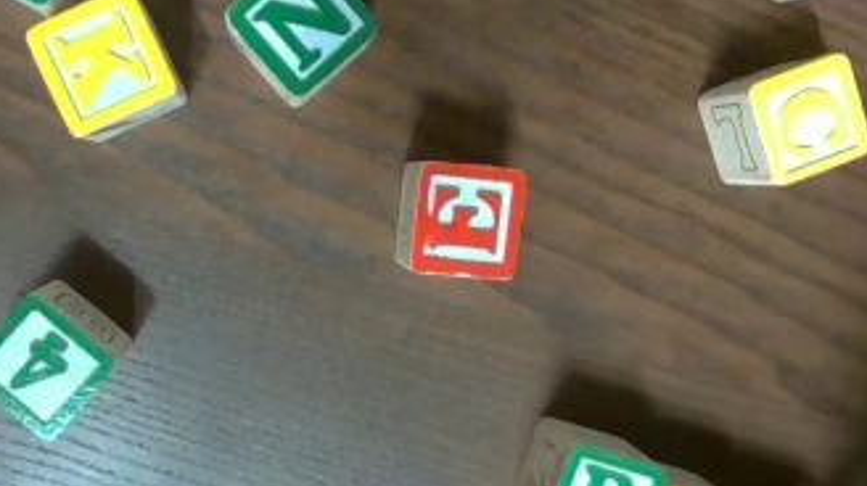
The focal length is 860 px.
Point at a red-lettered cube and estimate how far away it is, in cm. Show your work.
Position in the image: (461, 196)
Opposite edges: (402, 215), (520, 225)
Apparent size = √((520 − 402)² + (225 − 215)²) = 118 px
True size ≈ 3.2 cm
Distance = focal length × true size / apparent size = 860 × 3.2 / 118 = 23.3 cm
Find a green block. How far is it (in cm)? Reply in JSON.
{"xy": [302, 22], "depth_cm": 22.3}
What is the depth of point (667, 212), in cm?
26.7
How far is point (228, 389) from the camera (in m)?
0.264
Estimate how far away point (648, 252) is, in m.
0.268
